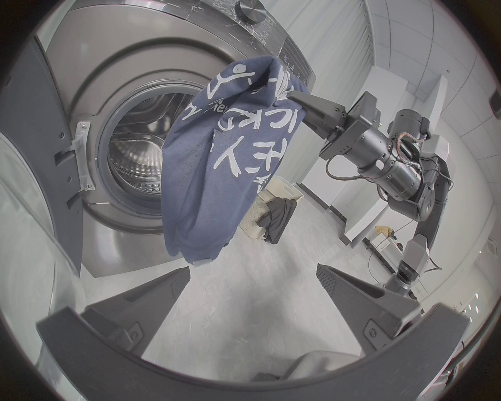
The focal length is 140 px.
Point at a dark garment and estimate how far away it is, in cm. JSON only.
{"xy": [276, 219], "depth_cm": 71.3}
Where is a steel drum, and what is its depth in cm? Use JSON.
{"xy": [133, 157], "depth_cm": 39.8}
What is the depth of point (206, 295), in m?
0.48
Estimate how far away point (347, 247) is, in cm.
152.1
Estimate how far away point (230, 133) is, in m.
0.13
